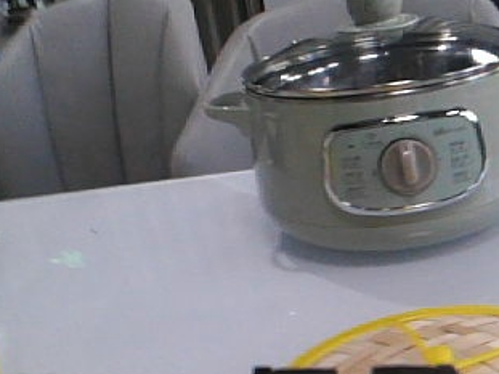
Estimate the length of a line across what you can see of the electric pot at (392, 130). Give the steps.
Physical size ≈ 20.2 cm
Edge pixels: (332, 247), (418, 17)
Size in pixels = √((418 - 332)² + (247 - 17)²) = 246 px
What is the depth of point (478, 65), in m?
0.60
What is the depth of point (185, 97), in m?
1.41
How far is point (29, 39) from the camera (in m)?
1.54
